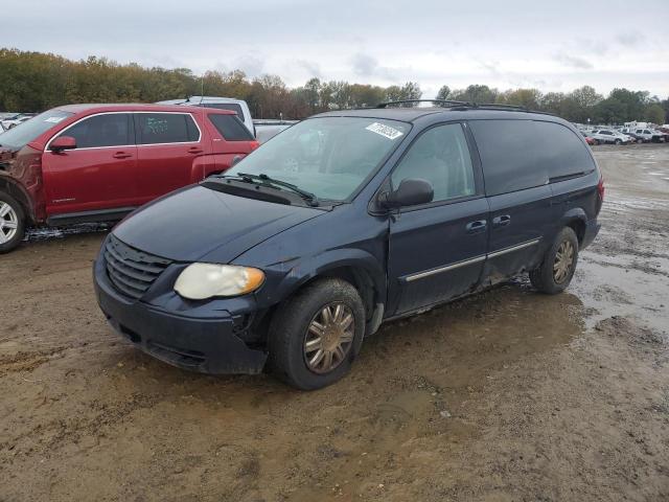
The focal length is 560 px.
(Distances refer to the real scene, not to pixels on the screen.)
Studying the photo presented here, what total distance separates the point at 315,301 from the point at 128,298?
1.12 meters

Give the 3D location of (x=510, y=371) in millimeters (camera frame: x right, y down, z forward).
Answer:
(1281, 878, 4062)

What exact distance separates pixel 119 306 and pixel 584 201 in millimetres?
4626

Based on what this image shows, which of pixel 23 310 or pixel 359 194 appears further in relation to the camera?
pixel 23 310

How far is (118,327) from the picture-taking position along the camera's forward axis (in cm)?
351

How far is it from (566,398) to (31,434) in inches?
128

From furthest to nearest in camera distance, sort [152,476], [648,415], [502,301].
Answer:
1. [502,301]
2. [648,415]
3. [152,476]

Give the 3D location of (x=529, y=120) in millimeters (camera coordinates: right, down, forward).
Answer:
(1852, -1236, 5305)

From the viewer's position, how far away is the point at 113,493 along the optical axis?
2.63 metres

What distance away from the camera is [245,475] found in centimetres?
280

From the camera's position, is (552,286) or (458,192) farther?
(552,286)

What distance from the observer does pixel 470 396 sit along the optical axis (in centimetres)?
367

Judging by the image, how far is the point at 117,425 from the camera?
3.14 m

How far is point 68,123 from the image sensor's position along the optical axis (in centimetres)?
675

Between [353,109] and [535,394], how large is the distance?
287 centimetres

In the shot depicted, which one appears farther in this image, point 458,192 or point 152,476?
point 458,192

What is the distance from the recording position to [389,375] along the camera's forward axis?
3.91 meters

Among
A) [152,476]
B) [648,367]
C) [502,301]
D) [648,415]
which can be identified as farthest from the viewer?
[502,301]

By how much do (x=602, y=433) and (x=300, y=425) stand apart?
1.79 metres

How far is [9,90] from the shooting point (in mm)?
67500

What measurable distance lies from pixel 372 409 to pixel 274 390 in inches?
25.5

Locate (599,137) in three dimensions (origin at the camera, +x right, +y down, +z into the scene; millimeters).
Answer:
(27419, -11736, 57781)

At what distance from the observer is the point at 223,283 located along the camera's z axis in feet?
10.3
